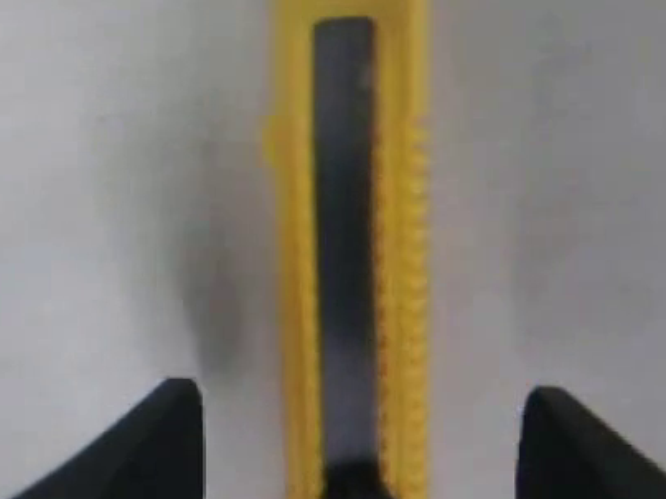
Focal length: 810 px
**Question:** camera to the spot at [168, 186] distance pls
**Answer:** Roughly 129 mm

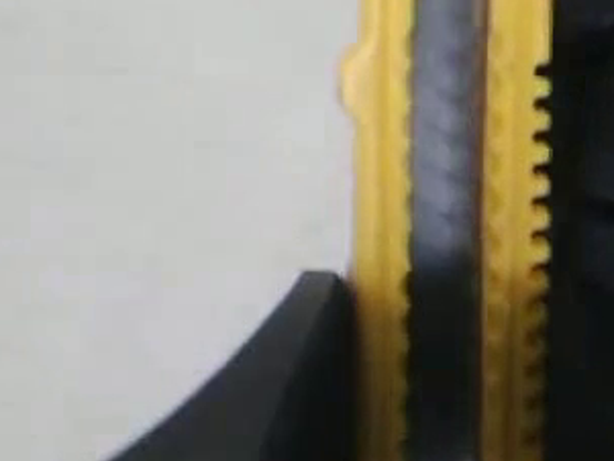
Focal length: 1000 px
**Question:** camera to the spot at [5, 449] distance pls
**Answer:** Roughly 186 mm

